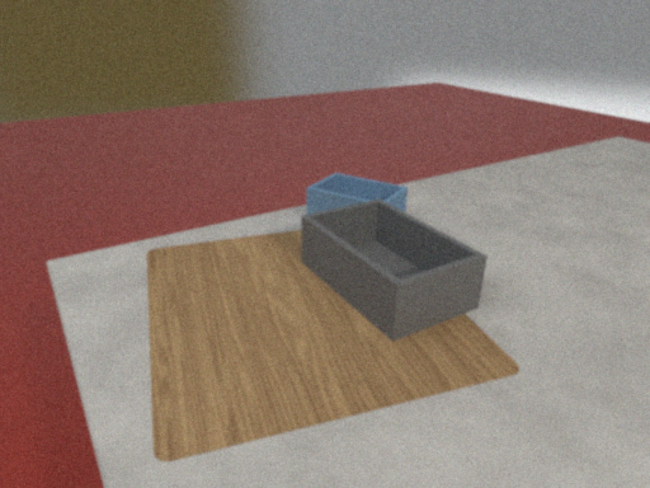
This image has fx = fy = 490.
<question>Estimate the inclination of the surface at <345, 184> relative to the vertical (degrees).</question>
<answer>0</answer>
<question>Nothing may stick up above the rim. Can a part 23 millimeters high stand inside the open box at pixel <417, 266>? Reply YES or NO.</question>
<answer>YES.</answer>
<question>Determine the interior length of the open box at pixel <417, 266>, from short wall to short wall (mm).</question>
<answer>142</answer>
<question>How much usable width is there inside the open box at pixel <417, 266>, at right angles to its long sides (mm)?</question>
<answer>84</answer>
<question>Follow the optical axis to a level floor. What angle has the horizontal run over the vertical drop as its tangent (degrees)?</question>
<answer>64</answer>
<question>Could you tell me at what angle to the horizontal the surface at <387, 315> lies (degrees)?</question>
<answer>90</answer>
